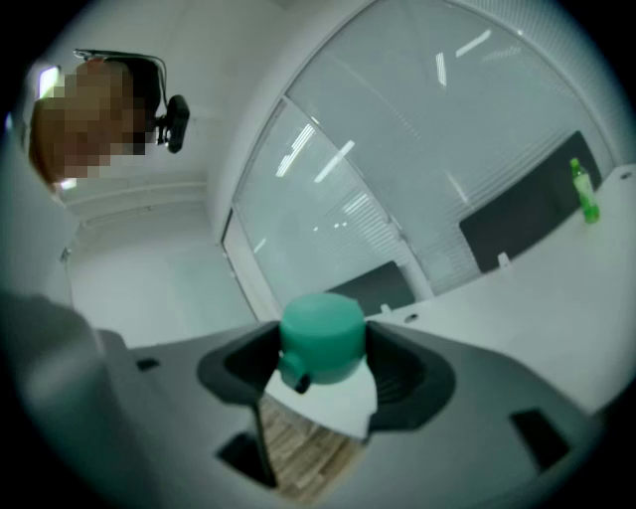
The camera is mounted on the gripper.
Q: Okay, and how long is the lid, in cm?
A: 5.7 cm.
